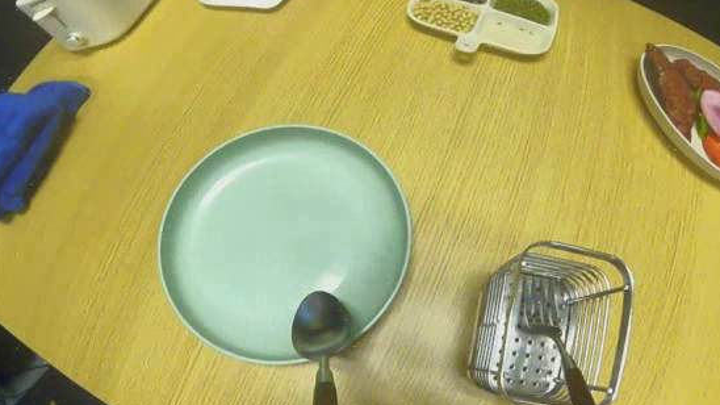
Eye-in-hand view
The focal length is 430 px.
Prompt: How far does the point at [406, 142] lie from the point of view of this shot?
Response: 383 mm

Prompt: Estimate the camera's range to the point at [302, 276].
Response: 331 mm

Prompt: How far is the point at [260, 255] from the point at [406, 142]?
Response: 170 mm

